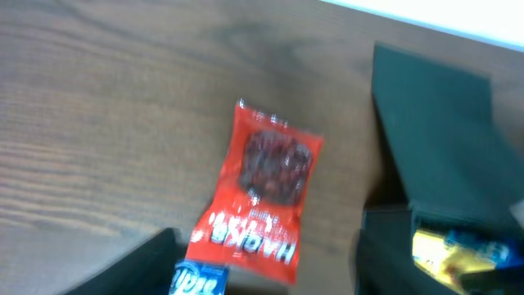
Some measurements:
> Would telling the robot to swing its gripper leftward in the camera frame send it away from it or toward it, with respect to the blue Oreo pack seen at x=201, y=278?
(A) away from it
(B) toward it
(B) toward it
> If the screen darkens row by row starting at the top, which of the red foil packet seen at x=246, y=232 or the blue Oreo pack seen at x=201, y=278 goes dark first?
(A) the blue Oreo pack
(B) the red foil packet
(B) the red foil packet
